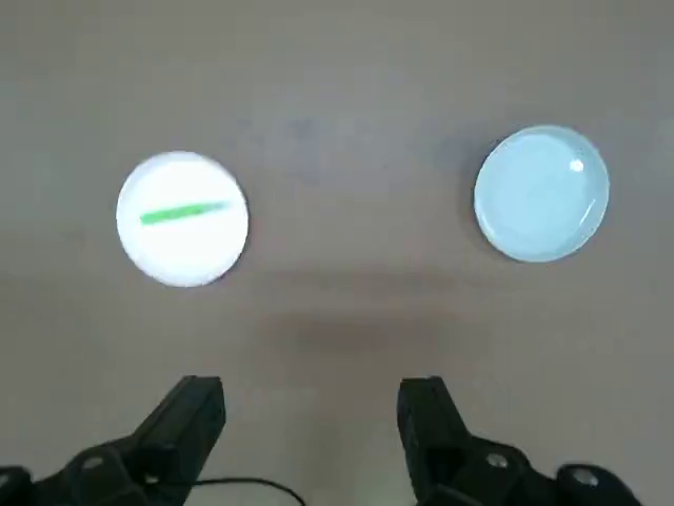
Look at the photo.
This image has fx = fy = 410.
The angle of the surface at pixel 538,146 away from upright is 85 deg.
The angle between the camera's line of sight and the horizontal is 82 deg.
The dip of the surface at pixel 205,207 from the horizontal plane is 3 deg.
